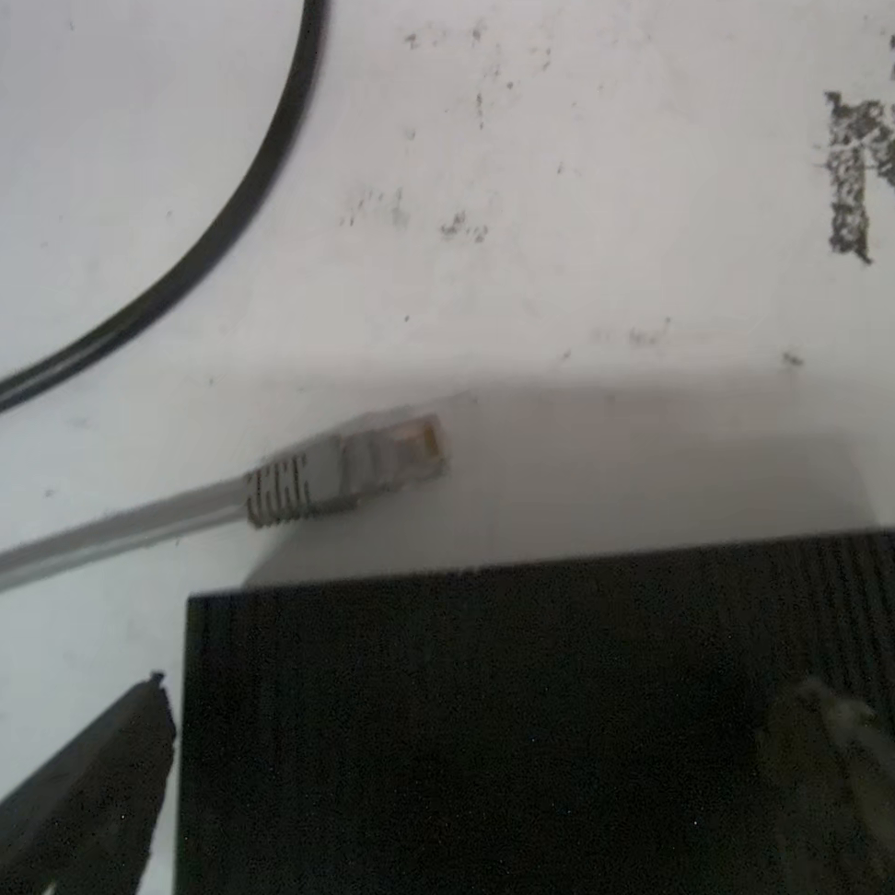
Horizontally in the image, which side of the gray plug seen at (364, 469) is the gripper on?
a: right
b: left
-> a
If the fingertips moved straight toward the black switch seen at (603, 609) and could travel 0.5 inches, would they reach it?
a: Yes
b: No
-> b
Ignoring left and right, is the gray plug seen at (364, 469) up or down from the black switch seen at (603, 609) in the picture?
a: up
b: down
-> a
